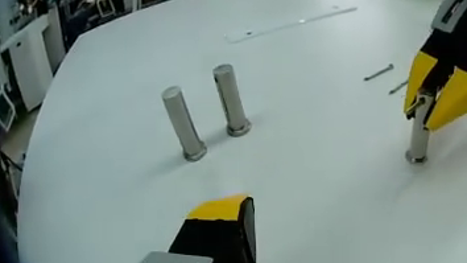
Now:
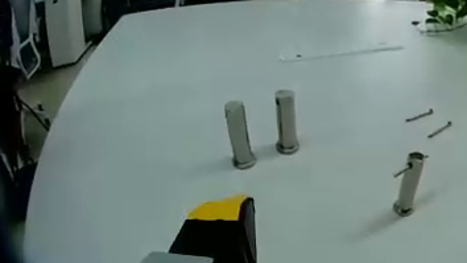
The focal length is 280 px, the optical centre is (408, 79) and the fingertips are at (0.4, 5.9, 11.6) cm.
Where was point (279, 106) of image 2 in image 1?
[218, 84]
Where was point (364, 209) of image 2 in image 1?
[329, 179]
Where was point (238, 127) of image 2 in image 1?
[181, 116]
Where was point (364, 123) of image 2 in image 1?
[319, 89]
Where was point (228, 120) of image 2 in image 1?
[169, 110]
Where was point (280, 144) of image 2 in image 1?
[229, 127]
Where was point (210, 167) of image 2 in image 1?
[164, 164]
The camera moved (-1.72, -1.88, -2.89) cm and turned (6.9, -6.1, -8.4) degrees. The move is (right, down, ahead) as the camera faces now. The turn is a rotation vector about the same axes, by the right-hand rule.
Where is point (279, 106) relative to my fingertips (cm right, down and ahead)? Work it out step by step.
Match in image 1: (218, 84)
Lens distortion: too large to triangulate
Estimated depth ≈ 24.6 cm
Right of the camera ≈ -12.3 cm
Down from the camera ≈ 2.6 cm
From the fingertips = (right, down, depth) − fingertips = (-12.3, 2.6, 24.6) − (0.4, 5.9, 11.6) = (-12.7, -3.3, 13.0) cm
Is that point where the fingertips would close? no
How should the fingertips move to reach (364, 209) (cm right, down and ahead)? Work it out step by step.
Match in image 1: (329, 179)
Lens distortion: too large to triangulate
Estimated depth ≈ 22.4 cm
Right of the camera ≈ -3.8 cm
Down from the camera ≈ 11.4 cm
From the fingertips = (right, down, depth) − fingertips = (-3.8, 11.4, 22.4) − (0.4, 5.9, 11.6) = (-4.2, 5.5, 10.8) cm
Is that point where the fingertips would close? no
